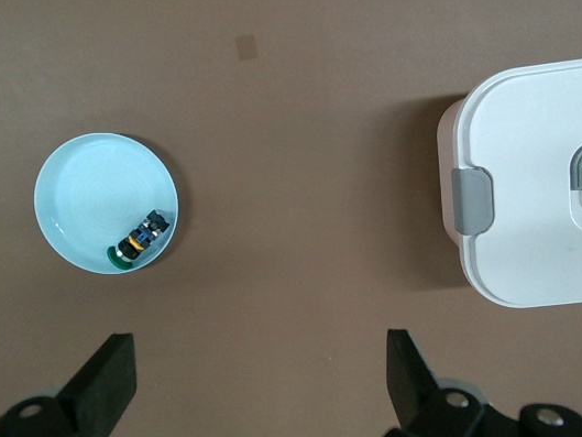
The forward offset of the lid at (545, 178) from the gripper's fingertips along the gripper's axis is 24 cm.
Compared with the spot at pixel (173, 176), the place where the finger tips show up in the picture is lower.
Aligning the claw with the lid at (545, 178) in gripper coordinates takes 25 cm right and 4 cm up.
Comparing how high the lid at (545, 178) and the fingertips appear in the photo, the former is higher.
